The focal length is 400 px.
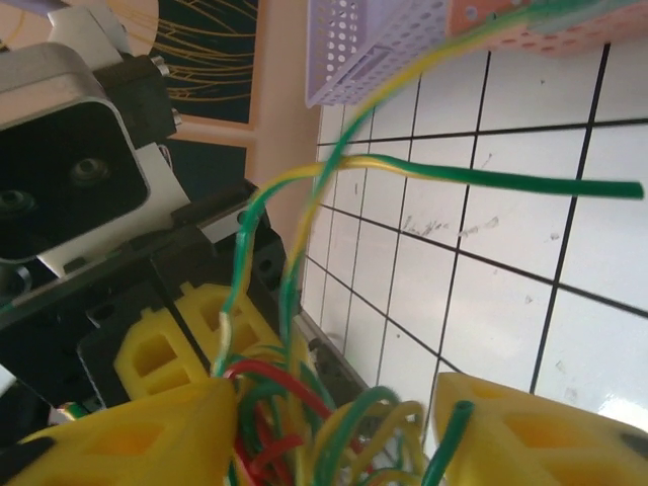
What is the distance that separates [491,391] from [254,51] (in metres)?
0.759

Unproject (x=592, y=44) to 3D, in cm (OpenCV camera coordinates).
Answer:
(15.8, -11.9, 23.2)

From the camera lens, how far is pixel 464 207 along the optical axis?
34.3cm

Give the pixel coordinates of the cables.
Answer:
(280, 381)

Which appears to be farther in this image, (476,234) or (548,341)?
(476,234)

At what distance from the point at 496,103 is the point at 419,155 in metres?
0.105

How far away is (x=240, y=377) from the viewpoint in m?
0.099

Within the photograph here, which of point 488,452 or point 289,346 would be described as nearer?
point 488,452

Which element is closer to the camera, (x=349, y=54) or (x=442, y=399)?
(x=442, y=399)

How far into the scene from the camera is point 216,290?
0.127m

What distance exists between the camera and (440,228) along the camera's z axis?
0.372 meters

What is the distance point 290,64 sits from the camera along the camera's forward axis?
0.740 meters

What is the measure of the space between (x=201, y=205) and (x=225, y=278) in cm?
4.0

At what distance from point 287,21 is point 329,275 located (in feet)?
1.541

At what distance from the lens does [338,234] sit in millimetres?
603

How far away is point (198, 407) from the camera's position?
0.074 metres

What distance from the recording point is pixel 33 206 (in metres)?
0.103

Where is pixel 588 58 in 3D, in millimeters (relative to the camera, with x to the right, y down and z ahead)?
(162, -115, 242)
